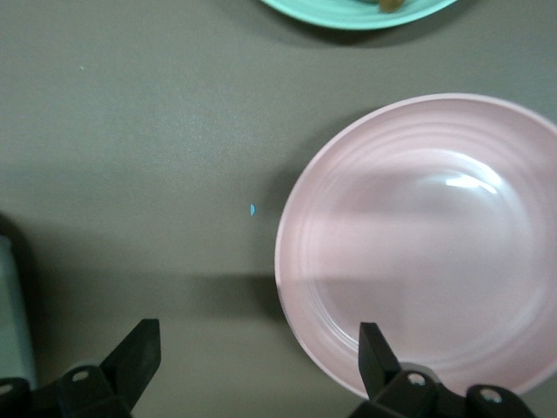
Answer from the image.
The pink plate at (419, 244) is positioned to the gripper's right.
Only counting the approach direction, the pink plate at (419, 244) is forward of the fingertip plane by 63 mm.
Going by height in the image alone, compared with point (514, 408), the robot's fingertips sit higher.
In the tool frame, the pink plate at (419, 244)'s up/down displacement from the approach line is 36 mm up.
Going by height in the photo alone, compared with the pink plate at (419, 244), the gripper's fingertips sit lower.
